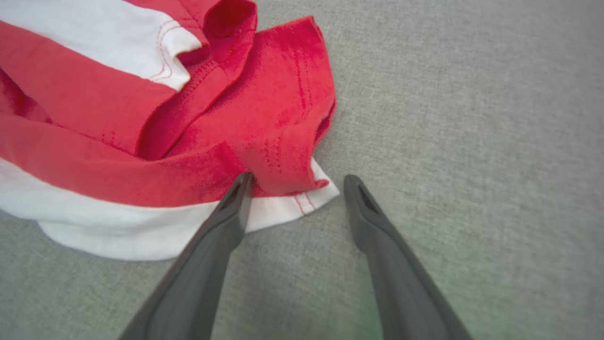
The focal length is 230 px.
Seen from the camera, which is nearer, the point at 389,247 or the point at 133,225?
the point at 389,247

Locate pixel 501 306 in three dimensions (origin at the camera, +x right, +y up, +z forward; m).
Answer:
(0.069, -0.048, 0.076)

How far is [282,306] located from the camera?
3.27 inches

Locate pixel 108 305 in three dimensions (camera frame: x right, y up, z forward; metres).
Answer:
(-0.078, -0.057, 0.090)

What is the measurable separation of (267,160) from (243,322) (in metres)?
0.06

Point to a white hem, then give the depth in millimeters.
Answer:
[283, 210], 96 millimeters

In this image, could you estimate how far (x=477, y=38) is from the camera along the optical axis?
13.2 centimetres

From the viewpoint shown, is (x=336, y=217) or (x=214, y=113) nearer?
(x=336, y=217)

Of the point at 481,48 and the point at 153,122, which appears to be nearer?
the point at 153,122

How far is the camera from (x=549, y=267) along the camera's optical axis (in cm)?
7.9

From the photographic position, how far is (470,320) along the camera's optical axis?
75 mm

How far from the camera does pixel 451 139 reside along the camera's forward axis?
10.3 cm

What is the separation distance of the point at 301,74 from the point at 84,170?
4.13 inches

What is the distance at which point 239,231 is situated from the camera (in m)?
0.08

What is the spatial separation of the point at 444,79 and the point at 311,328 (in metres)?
0.13

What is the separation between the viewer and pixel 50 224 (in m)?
0.10

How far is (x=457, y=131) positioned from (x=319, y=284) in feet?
0.30

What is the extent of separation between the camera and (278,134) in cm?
8.7
